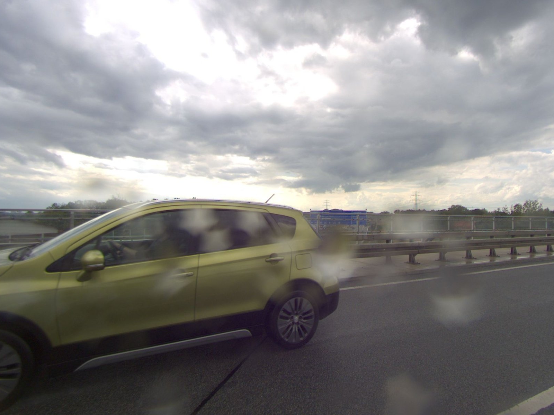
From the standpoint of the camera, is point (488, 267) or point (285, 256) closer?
point (285, 256)

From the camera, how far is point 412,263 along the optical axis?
8811mm

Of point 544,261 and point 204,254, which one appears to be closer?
point 204,254

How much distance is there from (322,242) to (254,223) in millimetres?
815

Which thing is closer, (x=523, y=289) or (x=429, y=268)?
(x=523, y=289)

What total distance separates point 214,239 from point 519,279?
7.20 m

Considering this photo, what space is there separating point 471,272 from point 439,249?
1847mm

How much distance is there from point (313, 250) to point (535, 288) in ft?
18.1

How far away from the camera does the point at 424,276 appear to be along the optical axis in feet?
25.2

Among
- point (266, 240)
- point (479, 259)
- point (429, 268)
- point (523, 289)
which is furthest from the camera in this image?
point (479, 259)

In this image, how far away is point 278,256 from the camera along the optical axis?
11.7 feet

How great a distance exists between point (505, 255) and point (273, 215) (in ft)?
33.0

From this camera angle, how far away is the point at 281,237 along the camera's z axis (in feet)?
12.9

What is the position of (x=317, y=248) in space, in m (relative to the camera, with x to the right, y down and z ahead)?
(0.46, 0.46, 3.86)

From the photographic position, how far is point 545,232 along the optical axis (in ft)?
41.5

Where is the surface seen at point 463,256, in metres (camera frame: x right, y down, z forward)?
(5.36, 1.36, 9.66)

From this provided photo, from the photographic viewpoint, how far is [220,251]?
3.36m

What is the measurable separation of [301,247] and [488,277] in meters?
6.11

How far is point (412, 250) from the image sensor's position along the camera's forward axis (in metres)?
9.09

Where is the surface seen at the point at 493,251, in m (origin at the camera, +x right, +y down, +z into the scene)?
(7.27, 1.44, 11.25)

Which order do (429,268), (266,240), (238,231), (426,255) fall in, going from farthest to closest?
(426,255)
(429,268)
(266,240)
(238,231)

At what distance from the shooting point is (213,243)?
10.8 ft

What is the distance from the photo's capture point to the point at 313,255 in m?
3.79
